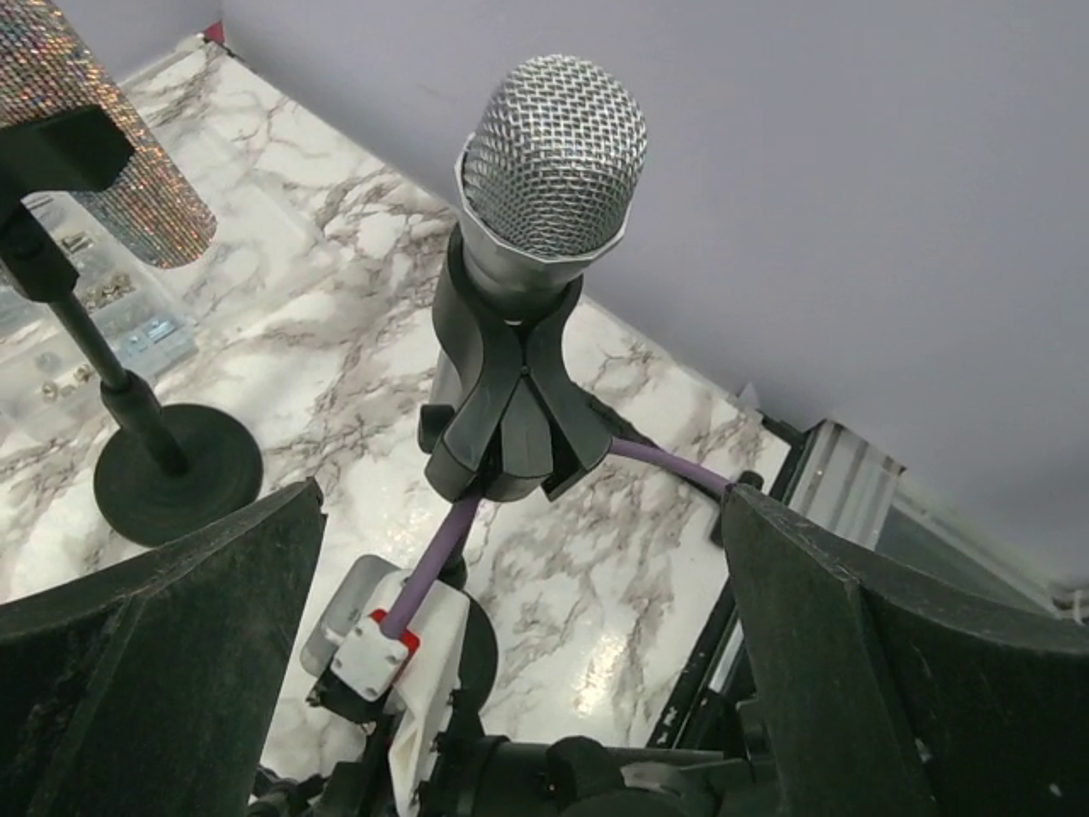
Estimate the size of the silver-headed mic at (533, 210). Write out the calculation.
True span ≈ 7.2 cm
Endpoints: (488, 298), (605, 73)
Apparent span = √((605 − 488)² + (298 − 73)²) = 254 px
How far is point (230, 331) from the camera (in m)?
0.545
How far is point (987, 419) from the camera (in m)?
0.555
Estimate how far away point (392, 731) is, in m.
0.219
